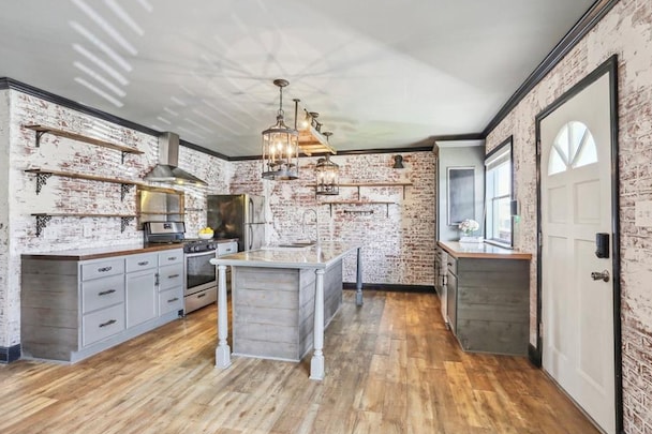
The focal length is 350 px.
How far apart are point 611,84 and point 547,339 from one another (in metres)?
1.97

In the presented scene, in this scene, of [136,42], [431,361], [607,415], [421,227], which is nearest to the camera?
[607,415]

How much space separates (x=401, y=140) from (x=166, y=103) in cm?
342

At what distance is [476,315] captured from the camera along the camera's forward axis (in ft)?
11.0

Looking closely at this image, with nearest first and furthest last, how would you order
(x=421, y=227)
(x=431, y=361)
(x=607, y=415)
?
1. (x=607, y=415)
2. (x=431, y=361)
3. (x=421, y=227)

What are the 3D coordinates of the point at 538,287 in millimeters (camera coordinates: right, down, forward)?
(1825, 608, 3003)

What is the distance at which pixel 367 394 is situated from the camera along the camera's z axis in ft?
8.30

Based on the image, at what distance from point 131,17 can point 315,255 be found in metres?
2.29

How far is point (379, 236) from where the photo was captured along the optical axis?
616 centimetres

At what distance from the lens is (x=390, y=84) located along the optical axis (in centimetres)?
325

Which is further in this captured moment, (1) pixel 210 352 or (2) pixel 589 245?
(1) pixel 210 352

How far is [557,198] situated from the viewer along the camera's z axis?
2679 mm

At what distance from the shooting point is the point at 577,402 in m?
2.36

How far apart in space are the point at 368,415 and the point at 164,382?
1604mm

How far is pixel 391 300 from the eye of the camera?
213 inches

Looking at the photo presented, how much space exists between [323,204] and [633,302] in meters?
4.93

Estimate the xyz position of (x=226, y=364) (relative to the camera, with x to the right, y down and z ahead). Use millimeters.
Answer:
(-848, 1265, 2978)

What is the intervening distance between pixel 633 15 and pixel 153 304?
464 cm

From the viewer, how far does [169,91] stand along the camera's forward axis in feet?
11.2

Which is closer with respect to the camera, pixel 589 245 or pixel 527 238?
pixel 589 245

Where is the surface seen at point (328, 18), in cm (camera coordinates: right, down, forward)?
(2, -123, 218)

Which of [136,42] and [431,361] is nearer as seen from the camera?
[136,42]

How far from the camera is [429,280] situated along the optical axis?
6.00m
